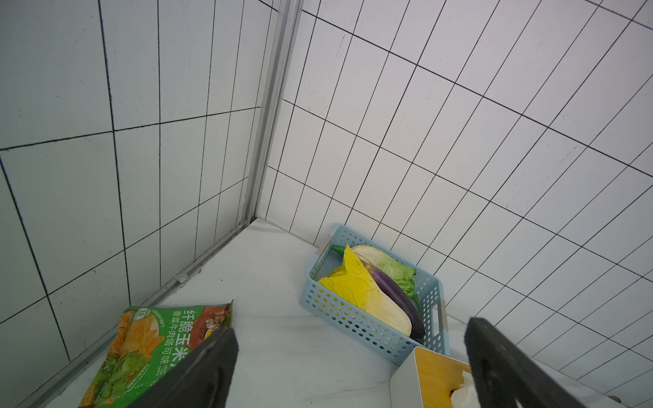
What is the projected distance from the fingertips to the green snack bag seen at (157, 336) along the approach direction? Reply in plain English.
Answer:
5.4 inches or so.
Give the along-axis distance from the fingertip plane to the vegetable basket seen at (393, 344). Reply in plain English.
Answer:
Still 8.1 inches.
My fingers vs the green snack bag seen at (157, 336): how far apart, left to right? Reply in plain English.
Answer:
It's 9.6 inches left.
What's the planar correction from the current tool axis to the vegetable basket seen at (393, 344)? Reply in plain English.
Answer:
4.0 inches right and 12.5 inches down to line up with the vegetable basket seen at (393, 344).
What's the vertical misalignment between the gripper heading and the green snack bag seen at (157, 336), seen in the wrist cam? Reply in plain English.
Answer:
That's 7.8 inches down, gripper frame.
